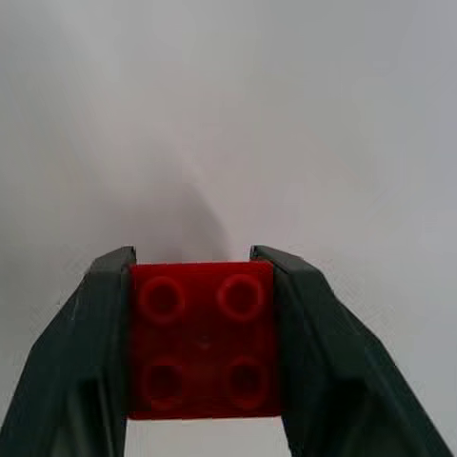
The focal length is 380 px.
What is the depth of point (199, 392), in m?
0.07
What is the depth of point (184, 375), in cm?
7.3
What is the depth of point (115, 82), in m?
0.14
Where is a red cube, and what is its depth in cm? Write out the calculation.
Pixel: (201, 340)
Opposite edges: (201, 263), (205, 418)
Size in the image = √((205 - 201)² + (418 - 263)²) = 155 px
True size ≈ 3.0 cm
Distance = focal length · true size / size in the image = 380 · 3.0 / 155 = 7.4 cm
